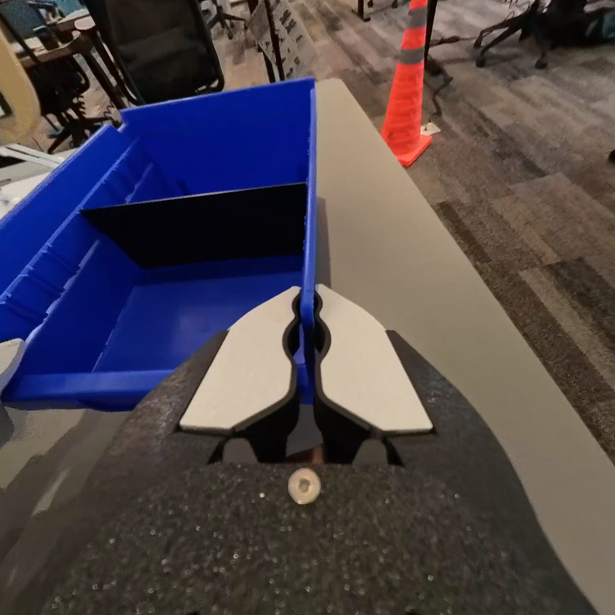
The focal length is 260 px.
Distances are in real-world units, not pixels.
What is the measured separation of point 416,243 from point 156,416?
27.3 cm

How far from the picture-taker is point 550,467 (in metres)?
0.16

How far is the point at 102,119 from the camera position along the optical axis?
2281 millimetres

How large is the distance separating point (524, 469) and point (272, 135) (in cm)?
36.3

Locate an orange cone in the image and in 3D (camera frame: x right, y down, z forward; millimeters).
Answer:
(407, 96), at (512, -1076, 1316)

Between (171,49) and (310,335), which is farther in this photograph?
(171,49)

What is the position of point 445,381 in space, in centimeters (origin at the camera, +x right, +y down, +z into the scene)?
(4.0, 2.2, 7.5)

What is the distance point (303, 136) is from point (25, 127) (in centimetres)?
33.0

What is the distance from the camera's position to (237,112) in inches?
10.69

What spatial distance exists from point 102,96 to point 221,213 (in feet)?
12.76

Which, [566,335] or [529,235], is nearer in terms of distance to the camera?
[566,335]

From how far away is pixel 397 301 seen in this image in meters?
0.24

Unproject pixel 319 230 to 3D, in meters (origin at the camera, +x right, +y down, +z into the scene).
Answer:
(0.014, -0.090, 0.303)

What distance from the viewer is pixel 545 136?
144.4cm

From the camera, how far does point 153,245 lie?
9.66 inches

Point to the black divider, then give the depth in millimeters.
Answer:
(199, 229), 231 millimeters

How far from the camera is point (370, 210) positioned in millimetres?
308

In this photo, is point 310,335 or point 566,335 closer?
point 310,335

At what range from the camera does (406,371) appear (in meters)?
0.08
